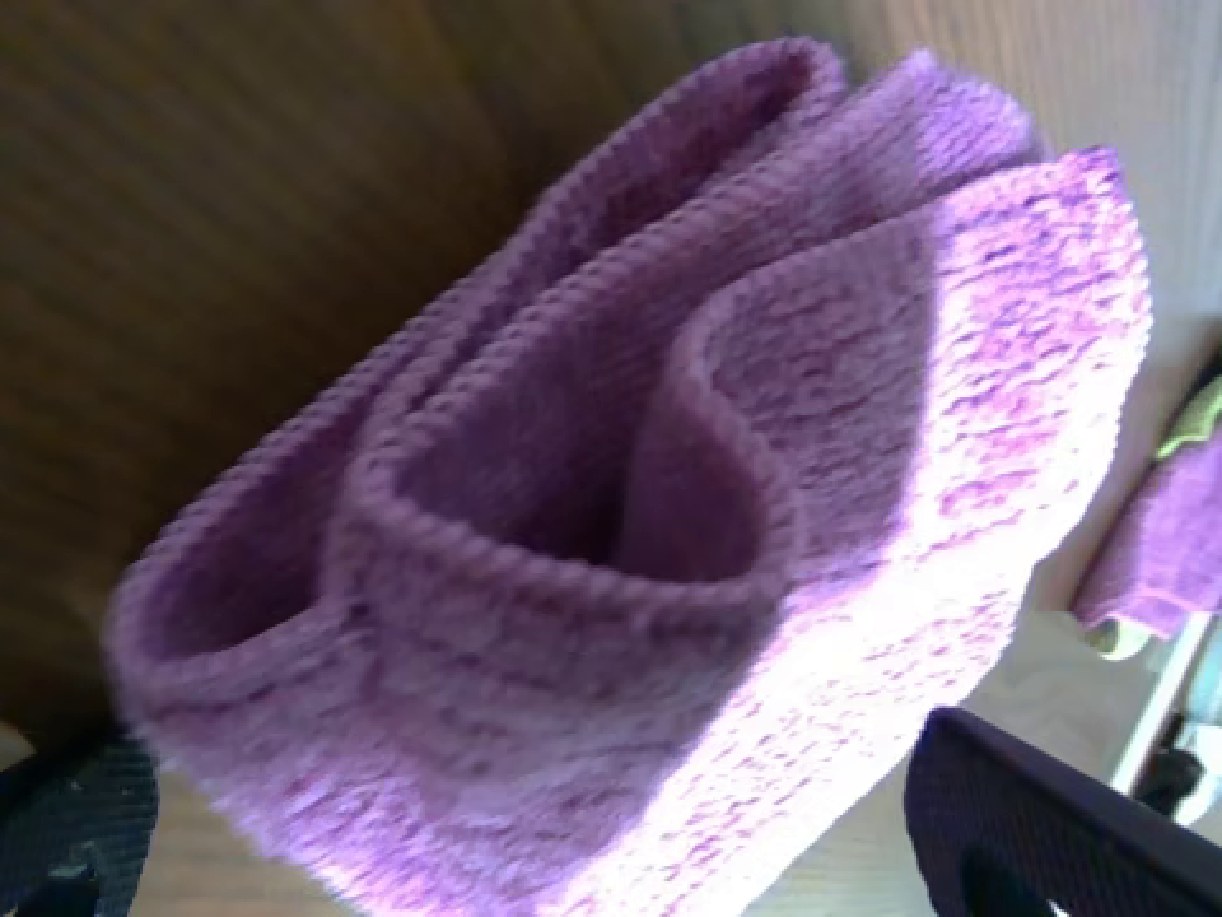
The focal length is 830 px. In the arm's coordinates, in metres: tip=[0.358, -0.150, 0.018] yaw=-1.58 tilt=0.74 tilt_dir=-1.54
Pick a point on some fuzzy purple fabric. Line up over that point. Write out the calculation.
Fuzzy purple fabric: pixel (561, 620)
Spot straight below the gripper: (506, 752)
Error right in the image ≈ -0.006 m (measured in the arm's xy plane; from this camera angle, the point appears right of the landing spot)
Error up in the image ≈ 0.028 m
Image right, in the arm's axes = (cos(yaw), sin(yaw)) = (cos(-1.58), sin(-1.58)) = (-0.009, -1.000)
Image up, in the arm's axes = (-sin(yaw), cos(yaw)) = (1.000, -0.009)
Move = error right × image right + error up × image up = -0.006 × (-0.009, -1.000) + 0.028 × (1.000, -0.009) = (0.028, 0.006) m
Goal = tip + move = (0.358, -0.150) + (0.028, 0.006) = (0.386, -0.144) m
Length of the move = √(0.028² + 0.006²) = 0.029 m
Lined up already (within 0.02 m)? 0.029 ≥ 0.02, so no
